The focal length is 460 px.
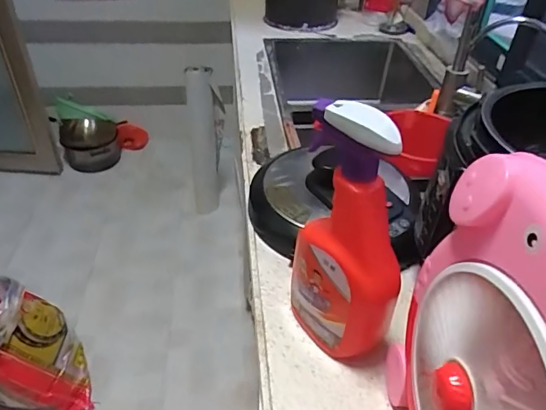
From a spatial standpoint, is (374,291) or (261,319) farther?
(261,319)

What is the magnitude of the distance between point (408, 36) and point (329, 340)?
3.447 ft

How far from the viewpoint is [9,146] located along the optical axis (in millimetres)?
1954

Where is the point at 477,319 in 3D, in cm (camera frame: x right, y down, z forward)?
(15.5, 8.7, 34.9)

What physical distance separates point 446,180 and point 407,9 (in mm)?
979

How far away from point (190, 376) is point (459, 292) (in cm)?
116.1

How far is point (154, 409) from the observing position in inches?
50.46

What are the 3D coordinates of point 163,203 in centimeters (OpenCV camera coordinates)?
(-49.1, -0.7, 206.4)

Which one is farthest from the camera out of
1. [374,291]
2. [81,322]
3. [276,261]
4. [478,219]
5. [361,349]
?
[81,322]

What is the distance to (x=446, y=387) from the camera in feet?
1.094

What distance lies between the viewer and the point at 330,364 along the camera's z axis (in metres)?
0.510

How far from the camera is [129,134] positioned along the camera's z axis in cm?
231.3

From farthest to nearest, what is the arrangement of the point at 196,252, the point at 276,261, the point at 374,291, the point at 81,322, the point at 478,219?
the point at 196,252
the point at 81,322
the point at 276,261
the point at 374,291
the point at 478,219

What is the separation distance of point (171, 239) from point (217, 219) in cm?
22.9

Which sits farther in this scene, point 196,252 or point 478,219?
point 196,252

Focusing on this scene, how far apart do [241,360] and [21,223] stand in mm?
1374

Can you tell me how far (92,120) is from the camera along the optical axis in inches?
79.37

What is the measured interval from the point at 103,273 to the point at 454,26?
62.24 inches

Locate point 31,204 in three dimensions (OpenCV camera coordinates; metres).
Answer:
(-1.134, -0.002, 2.159)

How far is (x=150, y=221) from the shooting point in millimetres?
2033

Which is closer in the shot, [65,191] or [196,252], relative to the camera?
[196,252]

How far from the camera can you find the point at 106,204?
2093 mm

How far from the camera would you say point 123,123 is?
2.249 meters
